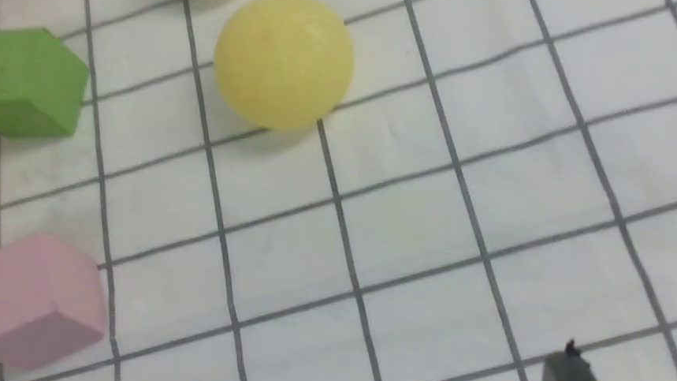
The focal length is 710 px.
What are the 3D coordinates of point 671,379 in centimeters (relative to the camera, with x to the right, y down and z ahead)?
(10.5, 6.0, 21.9)

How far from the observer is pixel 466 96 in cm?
28.0

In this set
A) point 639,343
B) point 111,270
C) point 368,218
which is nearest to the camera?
point 639,343

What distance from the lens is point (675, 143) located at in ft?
0.82

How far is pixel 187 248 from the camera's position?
28.5 cm

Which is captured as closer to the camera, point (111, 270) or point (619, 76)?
point (619, 76)

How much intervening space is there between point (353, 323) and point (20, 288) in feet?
0.39

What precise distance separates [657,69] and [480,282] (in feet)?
0.34

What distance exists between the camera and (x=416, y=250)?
0.26 metres

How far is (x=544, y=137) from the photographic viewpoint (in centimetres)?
26.5

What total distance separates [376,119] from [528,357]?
110 millimetres

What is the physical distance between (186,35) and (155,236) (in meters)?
0.10

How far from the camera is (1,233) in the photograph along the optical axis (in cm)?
31.1

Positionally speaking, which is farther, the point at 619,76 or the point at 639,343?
the point at 619,76

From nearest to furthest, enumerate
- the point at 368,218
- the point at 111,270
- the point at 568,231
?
the point at 568,231
the point at 368,218
the point at 111,270

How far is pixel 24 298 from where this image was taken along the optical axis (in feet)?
0.82

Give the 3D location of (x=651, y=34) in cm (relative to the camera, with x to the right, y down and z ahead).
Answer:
(11.8, -5.9, 27.1)

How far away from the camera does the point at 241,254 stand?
0.28 m

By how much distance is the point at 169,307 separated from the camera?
0.906 ft

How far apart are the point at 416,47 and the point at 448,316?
4.48 inches

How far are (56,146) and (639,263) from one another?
0.24 meters

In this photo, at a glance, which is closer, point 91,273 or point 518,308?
point 518,308

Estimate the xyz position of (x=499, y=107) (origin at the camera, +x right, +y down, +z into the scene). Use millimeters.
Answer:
(62, -32, 275)
